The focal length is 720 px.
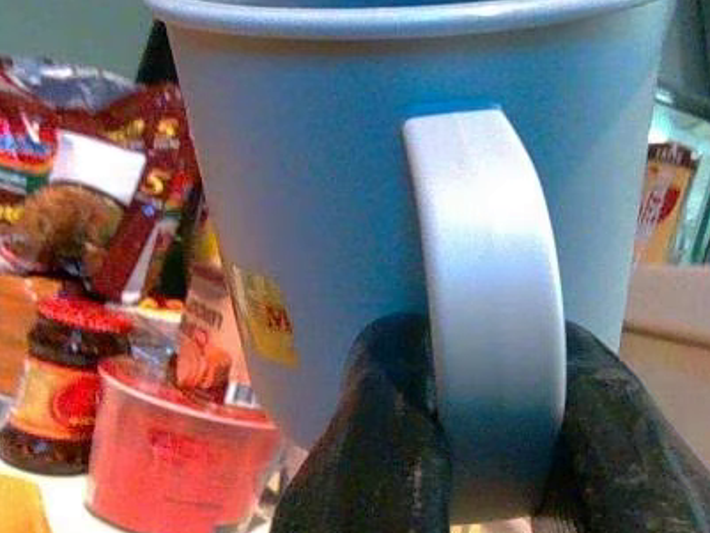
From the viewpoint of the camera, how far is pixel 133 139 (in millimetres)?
532

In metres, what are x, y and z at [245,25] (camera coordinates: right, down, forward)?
(-0.014, -0.030, 0.092)

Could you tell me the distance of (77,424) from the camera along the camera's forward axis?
1.537 ft

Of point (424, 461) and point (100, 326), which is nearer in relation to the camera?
point (424, 461)

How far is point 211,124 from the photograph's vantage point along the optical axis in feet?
0.363

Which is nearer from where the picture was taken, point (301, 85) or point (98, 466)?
point (301, 85)

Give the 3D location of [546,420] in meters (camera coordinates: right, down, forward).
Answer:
(0.019, 0.015, 0.070)

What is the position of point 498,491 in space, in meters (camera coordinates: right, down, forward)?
(0.015, 0.024, 0.074)

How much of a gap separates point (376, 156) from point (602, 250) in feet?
0.144

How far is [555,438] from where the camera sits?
0.070 m

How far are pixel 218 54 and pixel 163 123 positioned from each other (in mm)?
461

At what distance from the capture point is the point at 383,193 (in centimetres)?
9.6

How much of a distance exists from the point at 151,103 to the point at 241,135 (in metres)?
0.477

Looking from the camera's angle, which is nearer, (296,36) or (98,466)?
(296,36)

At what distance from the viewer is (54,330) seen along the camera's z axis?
0.471 metres

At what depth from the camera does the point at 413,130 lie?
86 millimetres

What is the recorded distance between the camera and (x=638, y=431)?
65 mm

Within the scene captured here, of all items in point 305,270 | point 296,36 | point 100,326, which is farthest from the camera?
point 100,326

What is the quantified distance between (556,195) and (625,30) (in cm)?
2.4

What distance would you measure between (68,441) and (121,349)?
0.065 m

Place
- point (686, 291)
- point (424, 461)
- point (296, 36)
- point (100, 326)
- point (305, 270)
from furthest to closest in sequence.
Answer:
1. point (100, 326)
2. point (686, 291)
3. point (305, 270)
4. point (296, 36)
5. point (424, 461)

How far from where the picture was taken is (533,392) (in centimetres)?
6.9

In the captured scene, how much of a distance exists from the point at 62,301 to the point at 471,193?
472mm
